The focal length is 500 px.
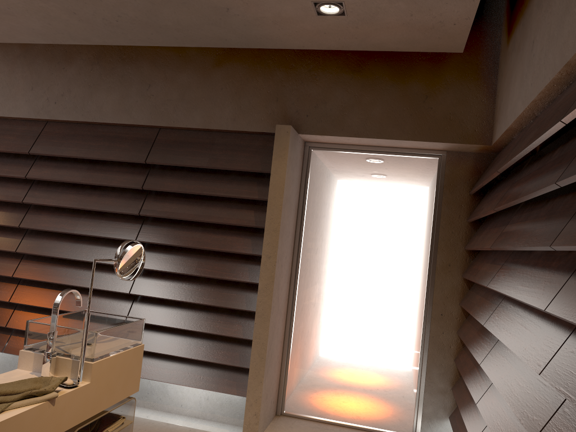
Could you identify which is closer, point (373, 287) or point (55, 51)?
point (373, 287)

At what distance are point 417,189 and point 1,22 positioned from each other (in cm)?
303

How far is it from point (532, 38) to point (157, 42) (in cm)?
230

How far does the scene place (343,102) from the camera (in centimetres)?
339

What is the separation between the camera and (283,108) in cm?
348

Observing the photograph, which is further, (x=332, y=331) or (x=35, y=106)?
(x=35, y=106)

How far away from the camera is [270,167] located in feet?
11.2

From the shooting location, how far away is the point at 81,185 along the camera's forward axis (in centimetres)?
380

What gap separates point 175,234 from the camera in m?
3.55

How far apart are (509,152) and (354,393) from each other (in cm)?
197

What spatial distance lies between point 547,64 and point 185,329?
265 cm

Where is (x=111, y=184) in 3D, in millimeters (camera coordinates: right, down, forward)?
(-1292, -232, 3644)

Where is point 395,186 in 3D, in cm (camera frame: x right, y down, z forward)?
(76, -21, 356)

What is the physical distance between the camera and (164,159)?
3.58 m

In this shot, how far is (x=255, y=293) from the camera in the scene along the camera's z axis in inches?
135

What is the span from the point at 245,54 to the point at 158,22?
72 cm

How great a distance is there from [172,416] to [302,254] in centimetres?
148

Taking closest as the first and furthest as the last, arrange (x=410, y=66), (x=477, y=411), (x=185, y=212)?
(x=477, y=411) < (x=410, y=66) < (x=185, y=212)

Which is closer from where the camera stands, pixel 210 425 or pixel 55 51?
pixel 210 425

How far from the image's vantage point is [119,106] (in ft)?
12.3

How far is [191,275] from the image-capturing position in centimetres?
356

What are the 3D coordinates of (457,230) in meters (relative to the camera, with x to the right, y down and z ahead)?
(1.16, 0.10, 3.42)

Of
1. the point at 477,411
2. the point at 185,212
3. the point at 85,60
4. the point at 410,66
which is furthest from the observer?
the point at 85,60
